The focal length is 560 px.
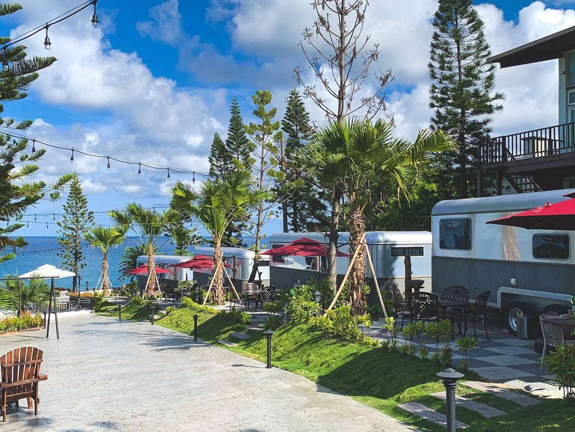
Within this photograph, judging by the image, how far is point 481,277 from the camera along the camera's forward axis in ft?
44.4

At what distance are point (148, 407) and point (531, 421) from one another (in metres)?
5.42

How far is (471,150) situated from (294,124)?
14.3 metres

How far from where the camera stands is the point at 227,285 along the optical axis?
24951 mm

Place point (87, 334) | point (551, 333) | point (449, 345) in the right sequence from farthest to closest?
point (87, 334), point (449, 345), point (551, 333)

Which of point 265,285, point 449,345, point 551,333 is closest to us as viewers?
point 551,333

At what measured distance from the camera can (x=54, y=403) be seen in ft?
29.9

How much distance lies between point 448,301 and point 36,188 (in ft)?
37.1

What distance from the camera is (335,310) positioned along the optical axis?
13077 mm

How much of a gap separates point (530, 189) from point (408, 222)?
831cm

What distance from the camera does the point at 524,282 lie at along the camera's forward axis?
12.3 meters

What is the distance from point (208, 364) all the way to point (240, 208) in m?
9.01

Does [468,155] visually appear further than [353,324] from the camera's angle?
Yes

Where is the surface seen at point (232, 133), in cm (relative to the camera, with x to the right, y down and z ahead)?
(-401, -599, 4121)

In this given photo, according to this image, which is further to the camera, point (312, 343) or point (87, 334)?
point (87, 334)

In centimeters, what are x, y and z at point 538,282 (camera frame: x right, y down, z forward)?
(536, 141, 1193)

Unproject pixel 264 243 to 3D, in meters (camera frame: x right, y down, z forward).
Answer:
(-0.98, 1.17, 24.30)

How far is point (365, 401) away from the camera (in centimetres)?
844

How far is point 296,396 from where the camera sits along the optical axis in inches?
353

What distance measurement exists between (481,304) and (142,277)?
80.1ft

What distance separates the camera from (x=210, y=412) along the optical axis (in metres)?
8.14

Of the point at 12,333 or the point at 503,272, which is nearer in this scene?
the point at 503,272

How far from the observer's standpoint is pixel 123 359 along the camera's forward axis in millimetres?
13295
